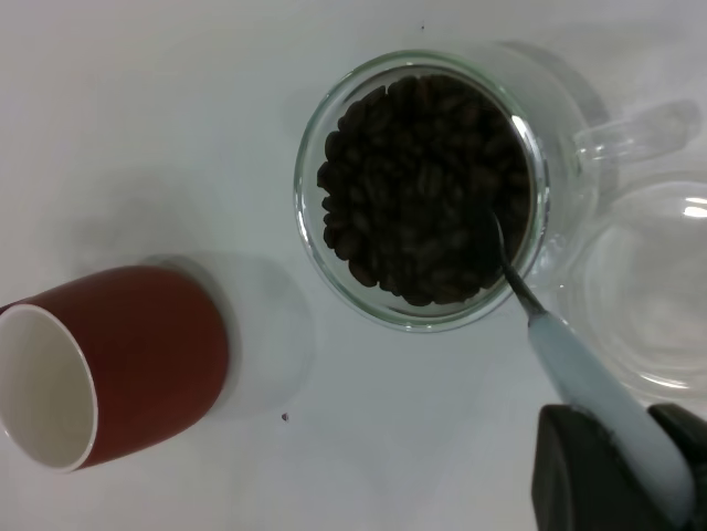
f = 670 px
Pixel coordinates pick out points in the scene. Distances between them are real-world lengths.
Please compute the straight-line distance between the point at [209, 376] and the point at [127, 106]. 6.2 in
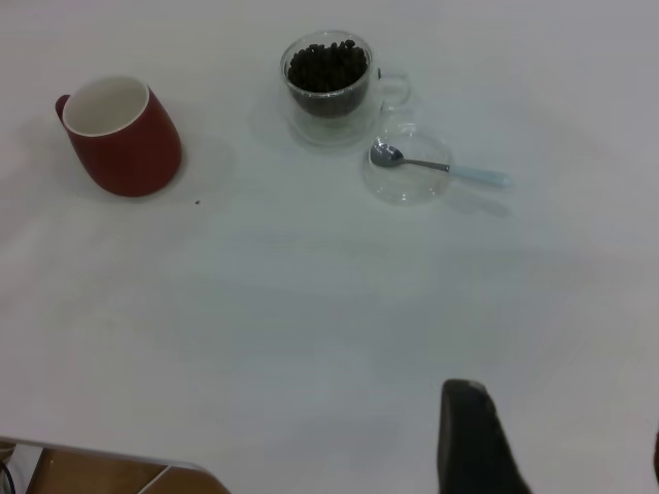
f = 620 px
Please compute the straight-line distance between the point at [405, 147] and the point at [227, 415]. 11.9 in
